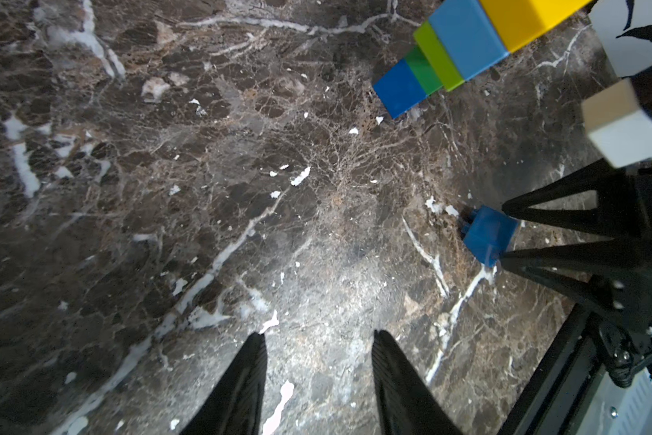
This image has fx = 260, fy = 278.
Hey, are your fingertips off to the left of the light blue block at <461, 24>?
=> Yes
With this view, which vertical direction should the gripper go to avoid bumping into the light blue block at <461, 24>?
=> Down
